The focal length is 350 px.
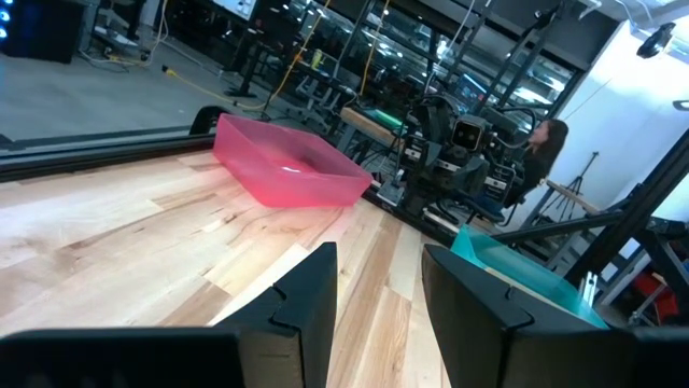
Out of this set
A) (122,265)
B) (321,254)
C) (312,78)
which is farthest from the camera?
(312,78)

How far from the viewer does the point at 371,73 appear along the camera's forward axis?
4.016m

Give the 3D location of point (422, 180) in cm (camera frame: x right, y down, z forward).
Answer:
(15.8, -3.6, 74.1)

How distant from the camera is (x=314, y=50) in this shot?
12.380 ft

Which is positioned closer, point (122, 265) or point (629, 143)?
point (122, 265)

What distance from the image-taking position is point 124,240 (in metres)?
0.318

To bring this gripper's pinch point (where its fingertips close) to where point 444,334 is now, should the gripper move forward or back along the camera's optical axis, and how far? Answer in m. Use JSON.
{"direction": "back", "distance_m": 0.022}

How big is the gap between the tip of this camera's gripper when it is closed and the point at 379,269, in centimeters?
41.1

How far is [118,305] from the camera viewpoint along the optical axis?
259mm

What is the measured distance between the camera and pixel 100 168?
39.4 cm

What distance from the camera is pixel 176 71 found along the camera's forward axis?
12.891 feet

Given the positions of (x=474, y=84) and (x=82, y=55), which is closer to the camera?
(x=82, y=55)

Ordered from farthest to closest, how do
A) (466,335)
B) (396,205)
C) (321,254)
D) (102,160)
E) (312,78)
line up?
(312,78) > (396,205) > (102,160) > (321,254) > (466,335)

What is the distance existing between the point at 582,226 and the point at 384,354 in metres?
0.543

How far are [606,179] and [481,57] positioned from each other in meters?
2.028

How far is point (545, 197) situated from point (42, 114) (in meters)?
4.575

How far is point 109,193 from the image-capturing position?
1.196 feet

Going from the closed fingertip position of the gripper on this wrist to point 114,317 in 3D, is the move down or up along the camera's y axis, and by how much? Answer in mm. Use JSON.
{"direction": "down", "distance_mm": 67}

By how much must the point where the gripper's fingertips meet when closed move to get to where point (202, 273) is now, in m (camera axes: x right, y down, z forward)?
(-0.148, 0.053, 0.221)

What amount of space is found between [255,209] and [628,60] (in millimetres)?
4921

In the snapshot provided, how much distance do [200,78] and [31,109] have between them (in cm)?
238.2

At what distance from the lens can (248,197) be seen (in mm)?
506

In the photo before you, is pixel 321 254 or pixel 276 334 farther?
pixel 321 254

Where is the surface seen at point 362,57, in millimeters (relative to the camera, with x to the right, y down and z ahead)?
(162, -1606, 4007)

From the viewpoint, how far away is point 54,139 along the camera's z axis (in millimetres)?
1789

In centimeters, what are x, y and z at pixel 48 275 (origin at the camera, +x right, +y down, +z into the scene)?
(-21.9, 5.7, 25.3)

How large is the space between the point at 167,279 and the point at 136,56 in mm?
4050
